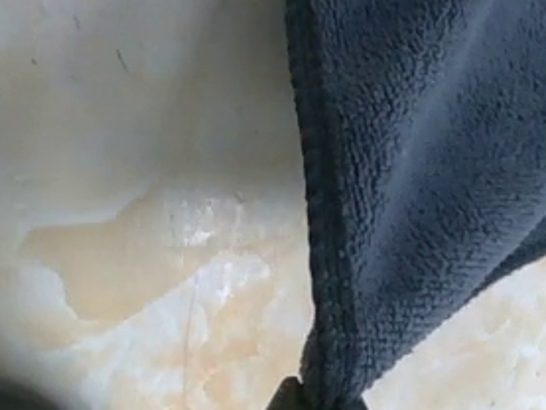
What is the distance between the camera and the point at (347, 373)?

Approx. 14.5 centimetres

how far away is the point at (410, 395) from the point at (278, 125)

Approx. 9.8 centimetres

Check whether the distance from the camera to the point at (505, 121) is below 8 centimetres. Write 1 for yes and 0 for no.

0

